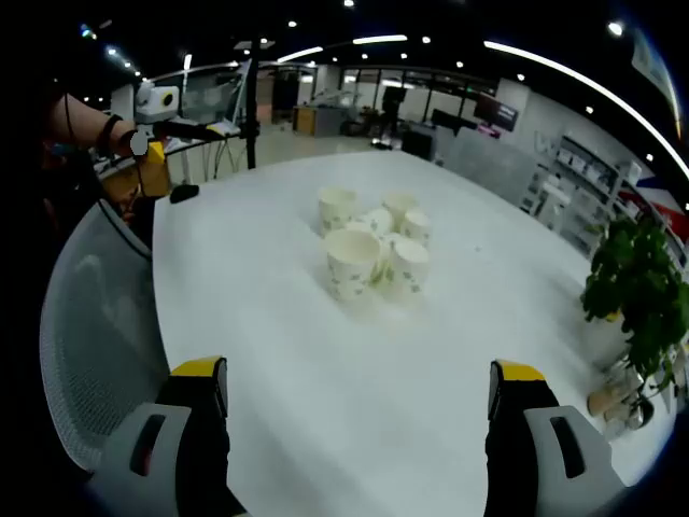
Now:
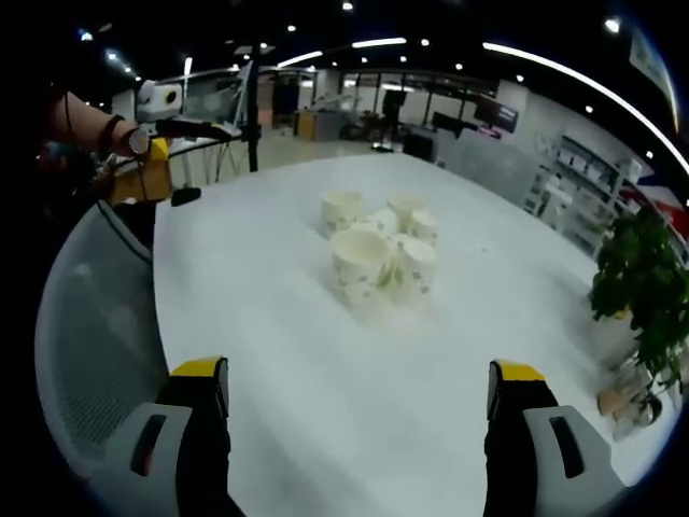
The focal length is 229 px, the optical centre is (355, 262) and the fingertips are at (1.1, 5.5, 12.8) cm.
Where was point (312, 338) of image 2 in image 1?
[307, 334]
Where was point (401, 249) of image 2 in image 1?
[392, 249]
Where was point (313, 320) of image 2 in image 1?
[308, 316]
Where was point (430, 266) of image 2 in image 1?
[421, 266]
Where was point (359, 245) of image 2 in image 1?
[352, 244]
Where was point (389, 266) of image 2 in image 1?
[380, 266]
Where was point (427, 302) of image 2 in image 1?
[420, 300]
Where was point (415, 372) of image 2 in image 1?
[406, 368]
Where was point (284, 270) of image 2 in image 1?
[280, 268]
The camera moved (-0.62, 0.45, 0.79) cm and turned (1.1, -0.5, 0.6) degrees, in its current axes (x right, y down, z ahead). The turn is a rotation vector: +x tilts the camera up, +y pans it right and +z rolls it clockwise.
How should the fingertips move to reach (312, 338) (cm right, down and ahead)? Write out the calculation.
In image 1: (307, 334)
Lens distortion: small
Corrected for the turn = (307, 334) rotated by (-1.1, 0.5, -0.6) degrees = (310, 339)
Shift in x = 310 - 312 = -2 px, too small to triangulate
Estimated depth ≈ 25.9 cm
Right of the camera ≈ -5.1 cm
Down from the camera ≈ 9.2 cm
From the fingertips = (right, down, depth) - fingertips = (-5.1, 9.2, 25.9) - (1.1, 5.5, 12.8) = (-6.2, 3.7, 13.1) cm
Is that point where the fingertips would close? no
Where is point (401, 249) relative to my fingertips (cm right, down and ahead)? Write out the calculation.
In image 1: (392, 249)
Lens distortion: small
Corrected for the turn = (392, 249) rotated by (-1.1, 0.5, -0.6) degrees = (394, 253)
Shift in x = 394 - 401 = -7 px, too small to triangulate
Estimated depth ≈ 29.7 cm
Right of the camera = (x - centre x) · depth / focal length = (401 - 355) · 29.7 / 229 = 6.0 cm
Down from the camera = (y - centre y) · depth / focal length = (249 - 262) · 29.7 / 229 = -1.7 cm
From the fingertips = (right, down, depth) - fingertips = (6.0, -1.7, 29.7) - (1.1, 5.5, 12.8) = (4.9, -7.2, 16.9) cm
Is that point where the fingertips would close? no
